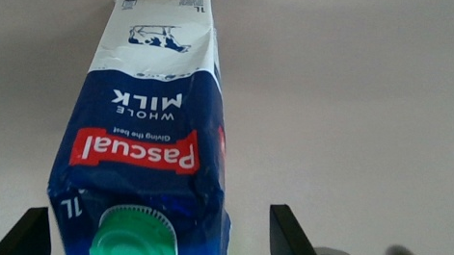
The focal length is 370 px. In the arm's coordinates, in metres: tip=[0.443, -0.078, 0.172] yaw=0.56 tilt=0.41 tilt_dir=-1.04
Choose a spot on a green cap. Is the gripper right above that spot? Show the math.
Green cap: at (134, 249)
Going straight down, the gripper lands at: (159, 211)
Error right in the picture: about -0.007 m
Error up in the picture: about 0.011 m, after correcting for the viewing angle (in raw pixels, the point is below the landing spot)
Picture right, in the arm's axes = (cos(yaw), sin(yaw)) = (cos(0.56), sin(0.56)) = (0.847, 0.531)
Picture up, in the arm's axes = (-sin(yaw), cos(yaw)) = (-0.531, 0.847)
Move = error right * picture right + error up * picture up = -0.007 * (0.847, 0.531) + 0.011 * (-0.531, 0.847) = (-0.012, 0.006) m
Goal = tip + move = (0.443, -0.078) + (-0.012, 0.006) = (0.431, -0.072) m
Length of the move = sqrt((-0.012)^2 + 0.006^2) = 0.013 m
Lined up (within 0.02 m)? 0.013 < 0.02, so yes
